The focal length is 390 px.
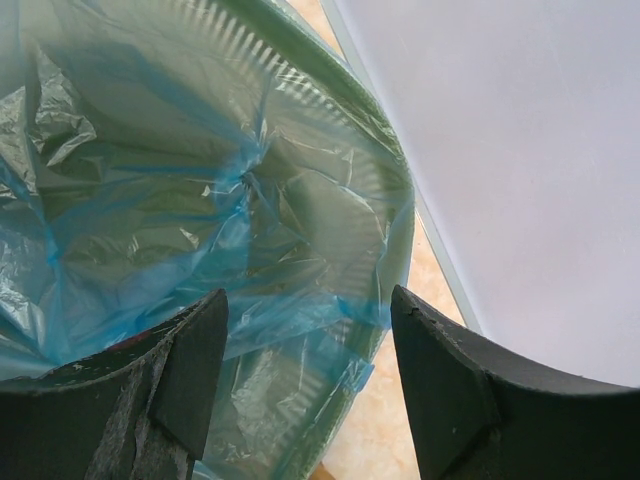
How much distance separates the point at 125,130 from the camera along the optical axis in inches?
8.52

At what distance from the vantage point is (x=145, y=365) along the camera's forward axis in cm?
7.8

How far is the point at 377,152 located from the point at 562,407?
0.17 m

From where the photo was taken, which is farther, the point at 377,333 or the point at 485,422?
the point at 377,333

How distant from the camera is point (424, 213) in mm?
609

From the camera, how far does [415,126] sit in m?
0.57

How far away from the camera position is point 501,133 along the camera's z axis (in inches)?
18.30

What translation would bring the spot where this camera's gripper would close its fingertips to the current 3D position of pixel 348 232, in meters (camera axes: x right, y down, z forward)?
(0.019, -0.026, 0.067)

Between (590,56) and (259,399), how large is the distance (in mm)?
409

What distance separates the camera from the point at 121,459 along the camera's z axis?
6.6cm

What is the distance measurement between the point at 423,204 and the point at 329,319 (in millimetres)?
439

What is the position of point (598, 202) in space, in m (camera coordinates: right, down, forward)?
(0.298, -0.044, 0.415)

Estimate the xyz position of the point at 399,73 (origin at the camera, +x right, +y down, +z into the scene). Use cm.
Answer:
(11.1, -23.6, 54.2)

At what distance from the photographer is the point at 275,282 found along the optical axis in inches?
8.76

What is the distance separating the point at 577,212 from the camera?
43.7 centimetres

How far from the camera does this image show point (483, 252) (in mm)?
577

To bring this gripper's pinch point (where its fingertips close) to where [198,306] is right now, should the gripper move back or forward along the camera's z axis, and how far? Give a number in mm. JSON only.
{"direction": "back", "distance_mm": 30}

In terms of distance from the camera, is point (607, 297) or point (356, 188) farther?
point (607, 297)

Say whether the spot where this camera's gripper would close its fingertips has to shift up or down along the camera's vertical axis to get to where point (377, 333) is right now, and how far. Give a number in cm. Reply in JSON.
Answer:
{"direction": "down", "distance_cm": 2.8}

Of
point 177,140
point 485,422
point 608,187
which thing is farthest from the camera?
point 608,187

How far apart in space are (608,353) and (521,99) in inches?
13.31

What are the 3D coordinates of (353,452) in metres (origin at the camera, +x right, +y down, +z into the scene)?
(0.046, 0.284, 0.528)

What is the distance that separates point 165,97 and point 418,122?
425mm

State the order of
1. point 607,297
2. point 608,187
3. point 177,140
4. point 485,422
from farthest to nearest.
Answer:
1. point 607,297
2. point 608,187
3. point 177,140
4. point 485,422

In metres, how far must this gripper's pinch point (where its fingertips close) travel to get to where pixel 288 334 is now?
0.07

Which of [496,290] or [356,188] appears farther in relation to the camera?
[496,290]

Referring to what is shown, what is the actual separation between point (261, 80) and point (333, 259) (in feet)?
0.33
